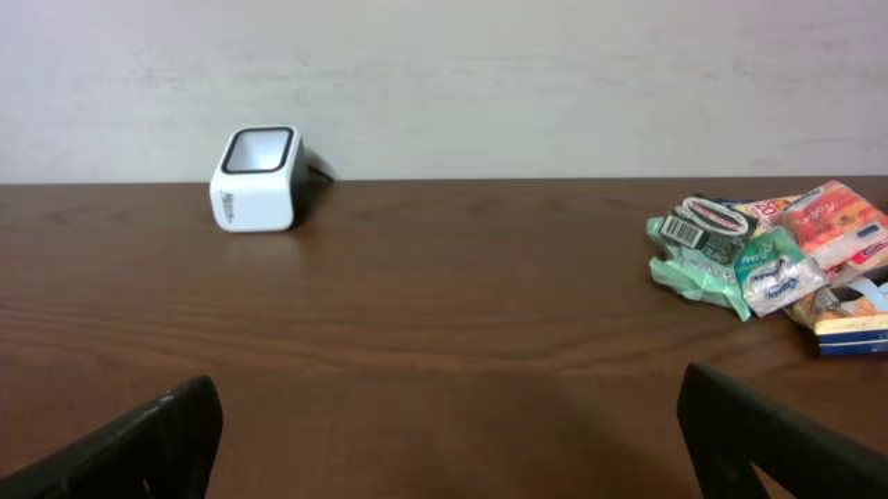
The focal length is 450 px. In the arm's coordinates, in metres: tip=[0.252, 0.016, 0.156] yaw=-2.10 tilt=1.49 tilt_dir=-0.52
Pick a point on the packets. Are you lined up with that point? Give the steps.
Packets: at (773, 261)
Where the gripper would land, going straight down: below the picture
Gap right in the picture ≈ 0.263 m
Gap up in the picture ≈ 0.248 m
Picture right, in the arm's axes = (cos(yaw), sin(yaw)) = (cos(-2.10), sin(-2.10)) = (-0.505, -0.863)
Picture up, in the arm's axes = (-sin(yaw), cos(yaw)) = (0.863, -0.505)
Move = gap right × picture right + gap up × picture up = 0.263 × (-0.505, -0.863) + 0.248 × (0.863, -0.505) = (0.081, -0.352) m
New position = tip + move = (0.252, 0.016) + (0.081, -0.352) = (0.333, -0.336) m
Distance to move = √(0.081² + (-0.352)²) = 0.361 m
Lined up (within 0.02 m)? 0.361 ≥ 0.02, so no
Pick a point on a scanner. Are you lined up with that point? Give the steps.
Scanner: at (257, 176)
Where the gripper would land, going straight down: below the picture
Gap right in the picture ≈ -0.203 m
Gap up in the picture ≈ 0.387 m
Picture right, in the arm's axes = (cos(yaw), sin(yaw)) = (cos(-2.10), sin(-2.10)) = (-0.505, -0.863)
Picture up, in the arm's axes = (-sin(yaw), cos(yaw)) = (0.863, -0.505)
Move = gap right × picture right + gap up × picture up = -0.203 × (-0.505, -0.863) + 0.387 × (0.863, -0.505) = (0.436, -0.020) m
New position = tip + move = (0.252, 0.016) + (0.436, -0.020) = (0.688, -0.004) m
Distance to move = √(0.436² + (-0.020)²) = 0.436 m
Lined up (within 0.02 m)? 0.436 ≥ 0.02, so no
